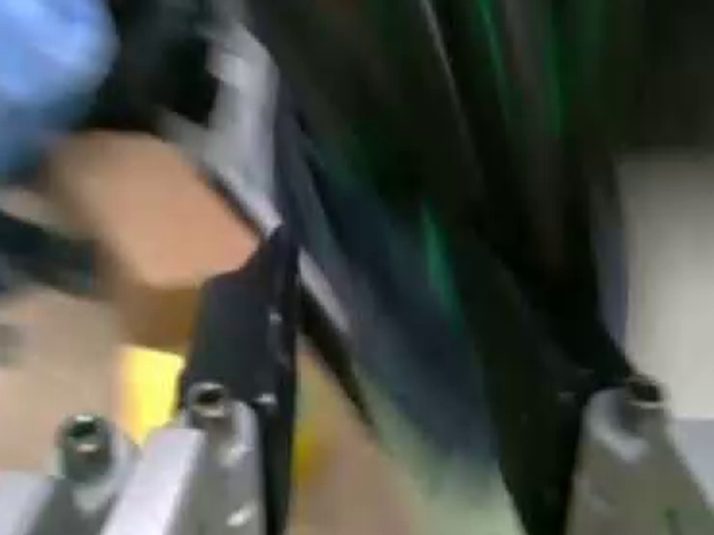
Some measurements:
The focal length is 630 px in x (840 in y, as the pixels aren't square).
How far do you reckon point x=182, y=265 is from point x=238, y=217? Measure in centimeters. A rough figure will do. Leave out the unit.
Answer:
15
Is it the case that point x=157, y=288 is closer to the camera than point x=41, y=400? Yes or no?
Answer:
No.
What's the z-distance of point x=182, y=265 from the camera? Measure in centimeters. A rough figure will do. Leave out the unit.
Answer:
66
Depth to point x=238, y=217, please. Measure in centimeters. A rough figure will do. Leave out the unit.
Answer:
80
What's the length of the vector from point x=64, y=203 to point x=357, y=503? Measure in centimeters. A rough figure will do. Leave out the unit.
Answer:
41
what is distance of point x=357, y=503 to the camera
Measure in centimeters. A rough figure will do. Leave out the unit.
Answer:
62
